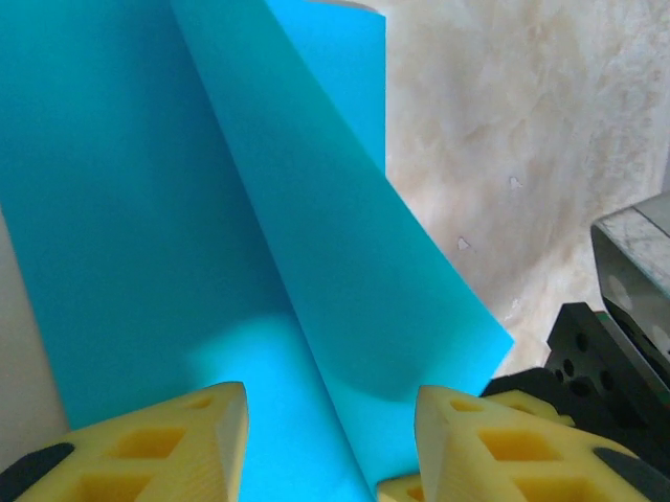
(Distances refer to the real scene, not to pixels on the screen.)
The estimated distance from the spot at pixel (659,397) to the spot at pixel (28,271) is 16.9 cm.
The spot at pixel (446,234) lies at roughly 16.7 cm from the camera.
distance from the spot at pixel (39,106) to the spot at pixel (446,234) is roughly 13.9 cm
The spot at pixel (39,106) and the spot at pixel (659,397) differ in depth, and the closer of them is the spot at pixel (39,106).
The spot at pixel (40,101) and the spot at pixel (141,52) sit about 2.0 cm from each other.
